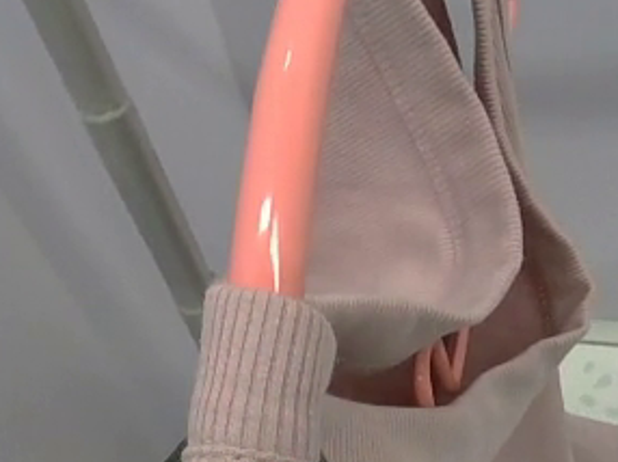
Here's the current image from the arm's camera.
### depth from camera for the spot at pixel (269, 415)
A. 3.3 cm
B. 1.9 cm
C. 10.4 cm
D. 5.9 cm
C

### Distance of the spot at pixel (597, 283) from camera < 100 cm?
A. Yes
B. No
A

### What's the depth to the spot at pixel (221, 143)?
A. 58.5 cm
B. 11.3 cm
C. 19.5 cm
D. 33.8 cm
A

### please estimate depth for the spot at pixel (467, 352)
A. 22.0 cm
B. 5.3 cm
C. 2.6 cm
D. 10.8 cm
A

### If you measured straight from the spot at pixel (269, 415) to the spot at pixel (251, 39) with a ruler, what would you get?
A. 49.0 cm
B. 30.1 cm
A

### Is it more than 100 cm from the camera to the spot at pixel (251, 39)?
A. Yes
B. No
B

